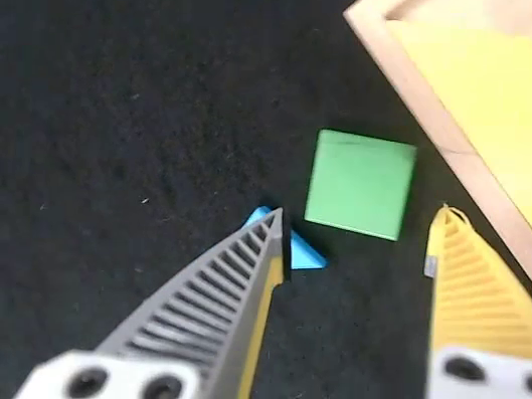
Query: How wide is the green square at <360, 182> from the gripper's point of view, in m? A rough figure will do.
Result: 0.04
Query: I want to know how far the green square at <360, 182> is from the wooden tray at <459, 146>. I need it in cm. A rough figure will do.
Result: 4
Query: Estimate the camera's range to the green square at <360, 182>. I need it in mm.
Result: 166
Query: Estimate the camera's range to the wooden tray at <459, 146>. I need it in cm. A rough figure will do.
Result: 16
